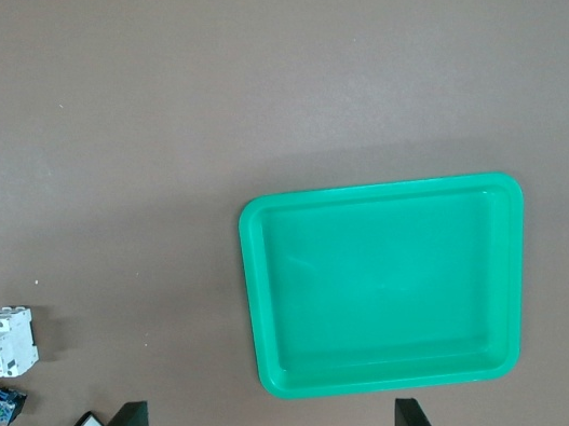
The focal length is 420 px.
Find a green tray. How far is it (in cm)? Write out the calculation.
Position in the image: (383, 287)
Edges: (248, 300), (521, 273)
Apparent size = √((521 - 248)² + (300 - 273)²) = 274 px
True size ≈ 33.4 cm
Depth = focal length · true size / apparent size = 420 · 33.4 / 274 = 51.2 cm
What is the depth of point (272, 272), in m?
0.528
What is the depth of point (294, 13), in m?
0.458
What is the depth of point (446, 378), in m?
0.532
